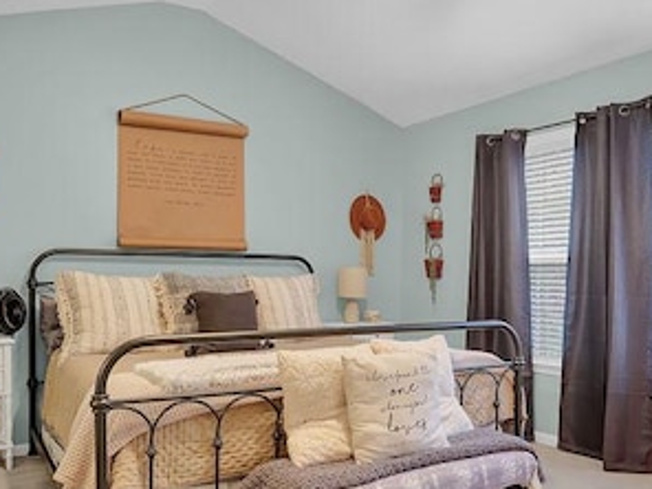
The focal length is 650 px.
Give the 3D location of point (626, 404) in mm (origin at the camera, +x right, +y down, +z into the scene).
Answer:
(1623, 862, 3355)

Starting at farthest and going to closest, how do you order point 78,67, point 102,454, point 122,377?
1. point 78,67
2. point 122,377
3. point 102,454

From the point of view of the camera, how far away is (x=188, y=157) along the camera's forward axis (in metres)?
4.31

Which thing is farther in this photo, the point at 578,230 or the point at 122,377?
the point at 578,230

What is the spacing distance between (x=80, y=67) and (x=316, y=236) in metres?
1.89

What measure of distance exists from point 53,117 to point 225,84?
1.12 metres

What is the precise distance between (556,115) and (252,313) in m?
2.21

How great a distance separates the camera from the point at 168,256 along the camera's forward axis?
14.0 feet

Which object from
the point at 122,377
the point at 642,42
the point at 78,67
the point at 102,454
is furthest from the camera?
the point at 78,67

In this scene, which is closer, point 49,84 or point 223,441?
point 223,441

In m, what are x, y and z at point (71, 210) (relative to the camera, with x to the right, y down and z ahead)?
(-1.52, -0.20, 4.00)

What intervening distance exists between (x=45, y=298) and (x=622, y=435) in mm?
3299

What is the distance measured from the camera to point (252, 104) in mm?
4581

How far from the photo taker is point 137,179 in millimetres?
4169

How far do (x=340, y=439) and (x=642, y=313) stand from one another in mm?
2070

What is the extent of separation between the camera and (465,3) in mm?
3537

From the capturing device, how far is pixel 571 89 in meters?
3.87

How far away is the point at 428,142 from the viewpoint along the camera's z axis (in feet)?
16.2

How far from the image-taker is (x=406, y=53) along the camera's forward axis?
421 centimetres

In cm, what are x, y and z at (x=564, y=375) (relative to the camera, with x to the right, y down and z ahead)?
(142, 78, 371)

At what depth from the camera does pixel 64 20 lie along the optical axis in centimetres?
402

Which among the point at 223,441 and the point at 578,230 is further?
the point at 578,230

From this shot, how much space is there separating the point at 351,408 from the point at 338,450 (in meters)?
0.14
